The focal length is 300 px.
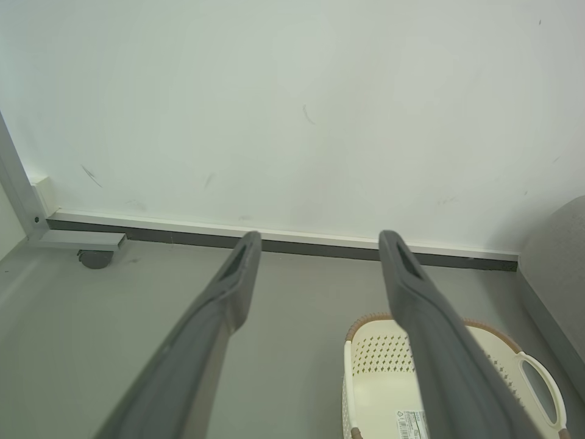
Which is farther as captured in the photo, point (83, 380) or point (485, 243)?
point (485, 243)

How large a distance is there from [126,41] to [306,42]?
32.1cm

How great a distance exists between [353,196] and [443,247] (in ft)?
0.997

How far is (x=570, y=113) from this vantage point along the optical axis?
58.1cm

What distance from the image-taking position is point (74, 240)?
2.160 feet

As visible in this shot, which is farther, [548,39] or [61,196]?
[61,196]

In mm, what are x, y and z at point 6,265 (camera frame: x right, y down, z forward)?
(-604, 97, 640)

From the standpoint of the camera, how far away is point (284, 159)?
2.156 ft

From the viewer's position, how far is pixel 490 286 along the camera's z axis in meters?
0.741

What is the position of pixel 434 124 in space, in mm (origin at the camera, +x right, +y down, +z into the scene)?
(297, -201, 606)

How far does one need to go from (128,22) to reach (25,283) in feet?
1.840

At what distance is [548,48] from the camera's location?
1.715 ft

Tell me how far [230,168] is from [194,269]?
25.2 centimetres

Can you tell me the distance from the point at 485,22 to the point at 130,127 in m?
0.709

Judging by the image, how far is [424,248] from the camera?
76.6 cm

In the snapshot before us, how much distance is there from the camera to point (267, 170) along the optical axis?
0.672 metres

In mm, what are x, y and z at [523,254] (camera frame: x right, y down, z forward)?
(561, 84, 665)

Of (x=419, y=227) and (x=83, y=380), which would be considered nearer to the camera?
(x=83, y=380)

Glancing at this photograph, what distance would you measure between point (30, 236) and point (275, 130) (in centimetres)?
55.6

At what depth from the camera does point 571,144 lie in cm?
61.6

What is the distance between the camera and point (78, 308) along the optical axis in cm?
60.1
